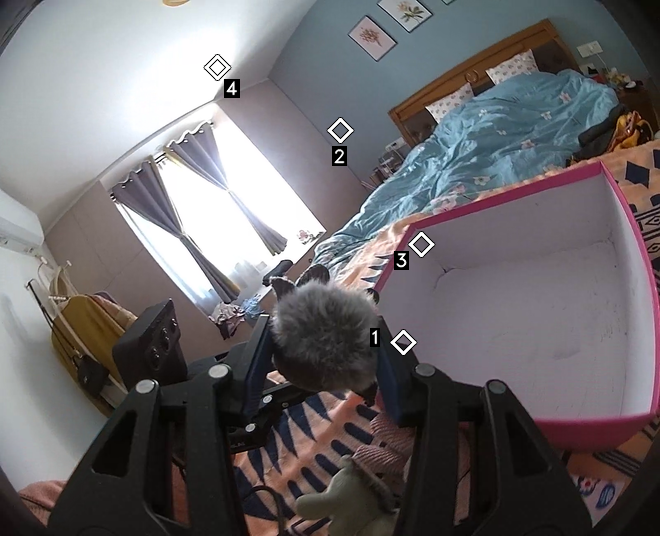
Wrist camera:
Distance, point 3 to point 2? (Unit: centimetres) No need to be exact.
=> about 268 cm
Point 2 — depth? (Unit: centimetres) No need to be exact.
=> about 262 cm
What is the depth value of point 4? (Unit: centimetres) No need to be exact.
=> about 176 cm
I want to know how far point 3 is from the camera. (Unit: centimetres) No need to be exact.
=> about 35 cm
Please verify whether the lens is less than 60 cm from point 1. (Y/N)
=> Y
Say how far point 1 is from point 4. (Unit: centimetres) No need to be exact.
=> about 265 cm
